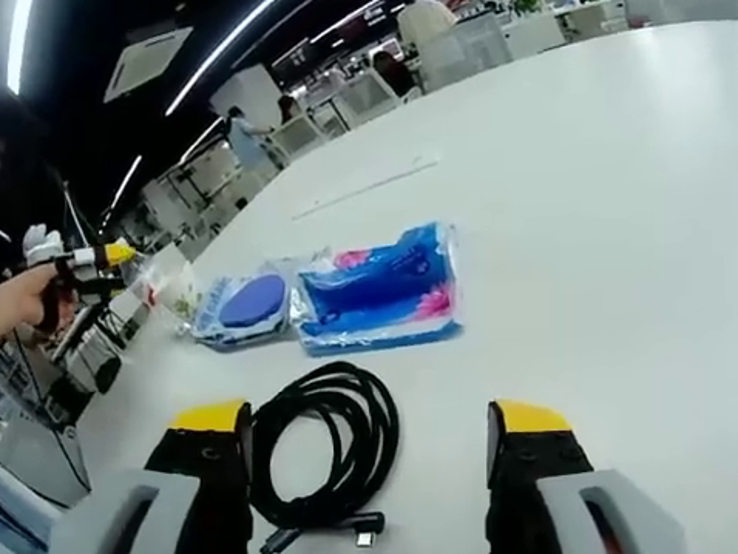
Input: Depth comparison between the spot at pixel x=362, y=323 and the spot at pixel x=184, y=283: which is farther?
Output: Comparing the spot at pixel x=362, y=323 with the spot at pixel x=184, y=283, the object at greater depth is the spot at pixel x=184, y=283.
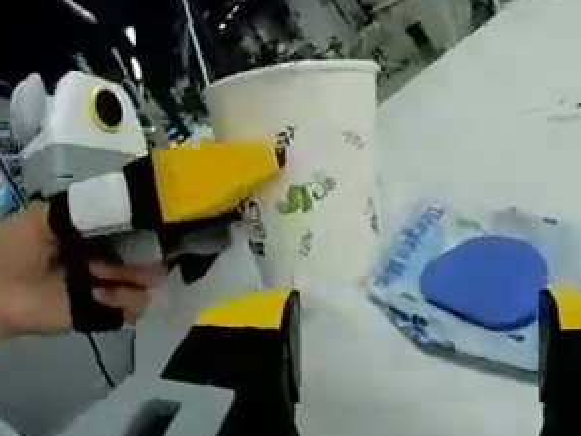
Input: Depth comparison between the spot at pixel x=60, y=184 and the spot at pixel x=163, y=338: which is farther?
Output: Comparing the spot at pixel x=60, y=184 with the spot at pixel x=163, y=338, the object at greater depth is the spot at pixel x=163, y=338.
